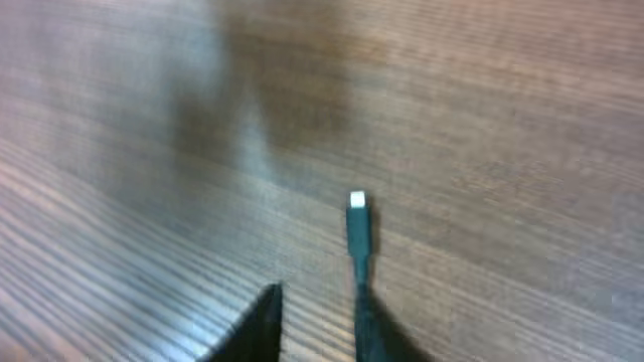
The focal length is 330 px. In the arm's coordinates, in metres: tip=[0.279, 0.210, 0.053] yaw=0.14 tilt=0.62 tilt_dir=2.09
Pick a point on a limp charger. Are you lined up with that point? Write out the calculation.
Limp charger: at (359, 246)
Spot straight below the gripper: (353, 271)
Error right in the image ≈ 0.003 m
Error up in the image ≈ 0.013 m
Image right, in the arm's axes = (cos(yaw), sin(yaw)) = (cos(0.14), sin(0.14)) = (0.990, 0.140)
Image up, in the arm's axes = (-sin(yaw), cos(yaw)) = (-0.140, 0.990)
Move = error right × image right + error up × image up = 0.003 × (0.990, 0.140) + 0.013 × (-0.140, 0.990) = (0.001, 0.013) m
New position = tip + move = (0.279, 0.210) + (0.001, 0.013) = (0.280, 0.223) m
Length of the move = √(0.001² + 0.013²) = 0.013 m
Lined up (within 0.02 m)? 0.013 < 0.02, so yes
